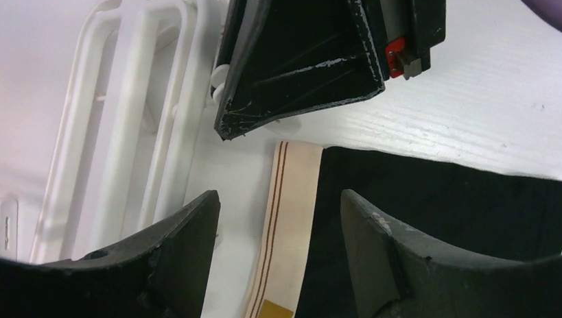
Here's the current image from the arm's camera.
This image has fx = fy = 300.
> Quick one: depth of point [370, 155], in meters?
about 0.219 meters
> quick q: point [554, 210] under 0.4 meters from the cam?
yes
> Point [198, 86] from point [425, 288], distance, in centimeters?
about 12.8 centimeters
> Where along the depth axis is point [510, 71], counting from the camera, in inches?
about 8.6 inches
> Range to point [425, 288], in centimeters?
about 6.0 centimeters
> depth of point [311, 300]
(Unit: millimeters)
about 211 millimeters
